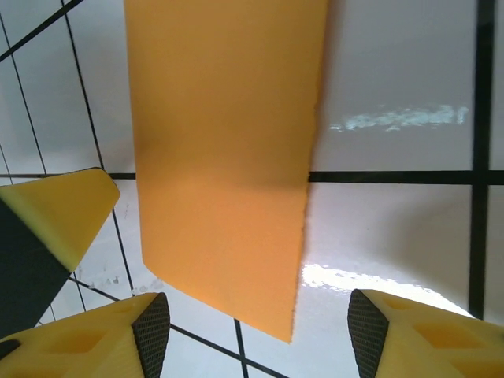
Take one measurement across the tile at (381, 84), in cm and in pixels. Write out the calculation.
True span ~ 4.0 cm
Opposite edges: (324, 83), (472, 87)
Span in the image = sqrt((472 - 324)**2 + (87 - 83)**2) = 148 px
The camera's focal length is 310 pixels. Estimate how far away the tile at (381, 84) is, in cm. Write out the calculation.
Distance = focal length * true span / span in the image = 310 * 4.0 / 148 = 8.4 cm
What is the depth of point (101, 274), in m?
0.249
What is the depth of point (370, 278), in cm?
10.9
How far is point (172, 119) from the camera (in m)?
0.149
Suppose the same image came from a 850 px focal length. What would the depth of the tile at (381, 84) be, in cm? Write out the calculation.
Distance = focal length * true span / span in the image = 850 * 4.0 / 148 = 23.0 cm
